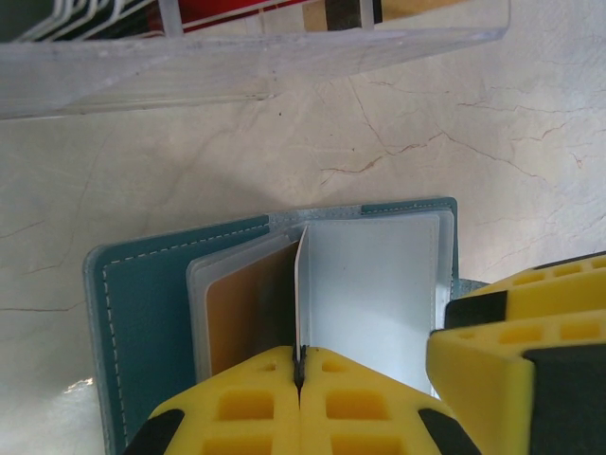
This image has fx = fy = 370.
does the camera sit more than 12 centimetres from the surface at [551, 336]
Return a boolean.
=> False
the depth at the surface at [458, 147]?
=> I'd say 17.4 centimetres.
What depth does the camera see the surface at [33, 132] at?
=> 8.8 centimetres.
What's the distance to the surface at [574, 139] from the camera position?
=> Around 23.5 centimetres.
